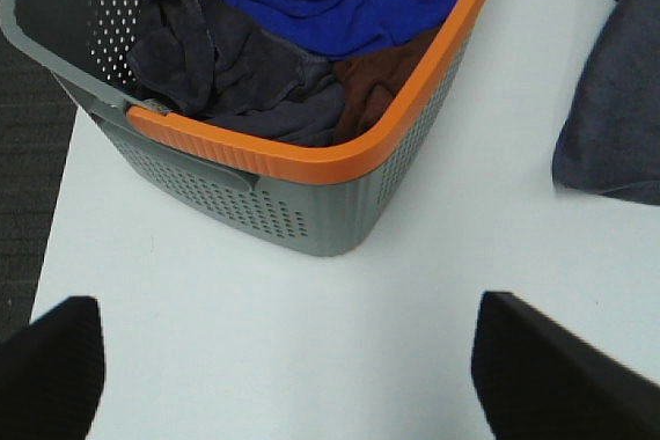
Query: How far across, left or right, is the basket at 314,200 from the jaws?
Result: right by 1.9cm
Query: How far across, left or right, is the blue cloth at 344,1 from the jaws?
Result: right by 5.8cm
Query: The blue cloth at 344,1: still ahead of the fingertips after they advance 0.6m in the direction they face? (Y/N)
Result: N
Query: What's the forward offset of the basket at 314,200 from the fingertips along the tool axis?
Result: 21.4cm
